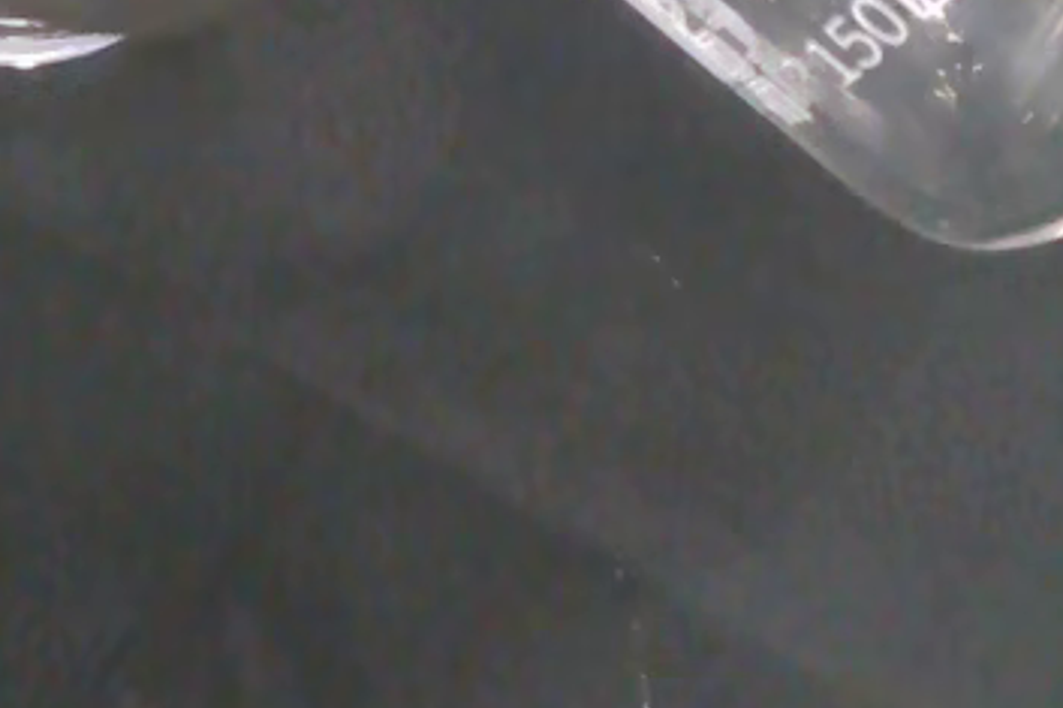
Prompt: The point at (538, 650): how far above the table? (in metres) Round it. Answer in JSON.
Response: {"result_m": 0.00}

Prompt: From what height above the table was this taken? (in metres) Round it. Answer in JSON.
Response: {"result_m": 0.25}

